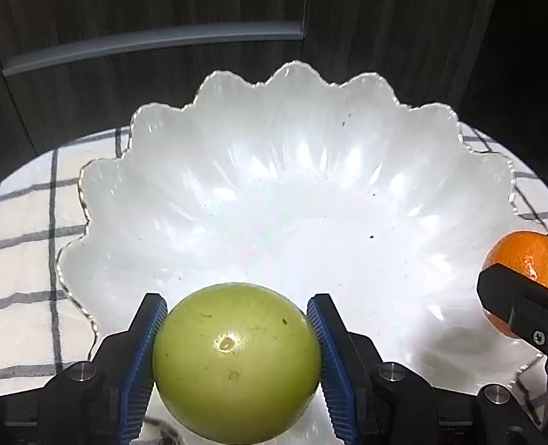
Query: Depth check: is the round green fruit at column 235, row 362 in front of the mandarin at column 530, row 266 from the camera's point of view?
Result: Yes
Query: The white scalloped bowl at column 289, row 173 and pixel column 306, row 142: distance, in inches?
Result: 1.2
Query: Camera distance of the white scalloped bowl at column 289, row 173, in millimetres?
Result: 283
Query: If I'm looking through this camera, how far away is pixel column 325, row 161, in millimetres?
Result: 291
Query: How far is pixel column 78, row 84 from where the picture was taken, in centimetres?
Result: 60.2
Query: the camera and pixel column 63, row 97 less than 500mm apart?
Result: No
